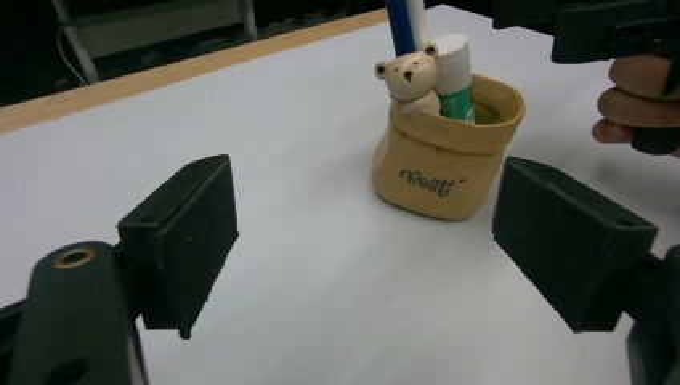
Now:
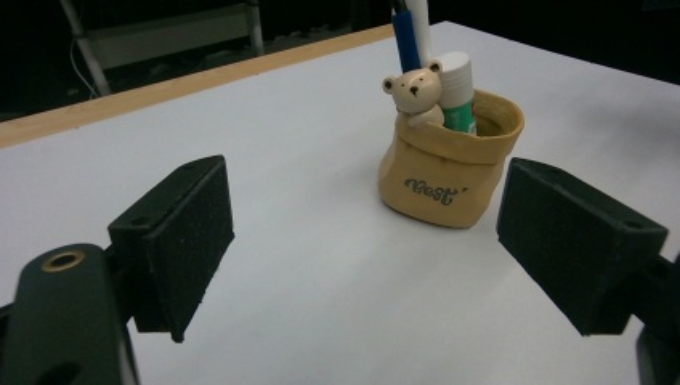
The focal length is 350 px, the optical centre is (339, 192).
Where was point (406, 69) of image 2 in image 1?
[400, 53]
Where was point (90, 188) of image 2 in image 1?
[70, 182]
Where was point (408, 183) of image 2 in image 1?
[402, 174]
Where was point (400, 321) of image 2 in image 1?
[394, 320]
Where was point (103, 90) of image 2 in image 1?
[92, 79]
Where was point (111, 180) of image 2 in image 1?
[92, 173]
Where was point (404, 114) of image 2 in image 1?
[399, 101]
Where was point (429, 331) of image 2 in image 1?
[424, 329]
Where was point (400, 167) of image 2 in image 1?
[394, 157]
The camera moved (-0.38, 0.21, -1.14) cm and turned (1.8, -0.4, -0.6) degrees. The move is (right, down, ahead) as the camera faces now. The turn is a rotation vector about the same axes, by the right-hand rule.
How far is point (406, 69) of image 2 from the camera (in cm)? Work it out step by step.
Same point in image 1: (400, 53)
Lens distortion: small
Corrected for the turn = (400, 53) rotated by (-1.8, 0.4, 0.6) degrees = (403, 66)
Disparity in x = 403 - 406 = -3 px, too small to triangulate
Depth by eye ~ 21.7 cm
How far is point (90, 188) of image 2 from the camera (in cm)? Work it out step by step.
Same point in image 1: (70, 182)
Lens distortion: small
Corrected for the turn = (70, 182) rotated by (-1.8, 0.4, 0.6) degrees = (74, 190)
Disparity in x = 74 - 90 = -16 px
Pixels from centre = 74 - 339 = -265 px
Depth = (focal length * move right - pixels from centre * move ahead) / disparity = (350 * (-0.38) - (-265) * (-1.14)) / (-16) = (-133 - 302.1) / (-16) = -435.1 / (-16) = 27.2 cm
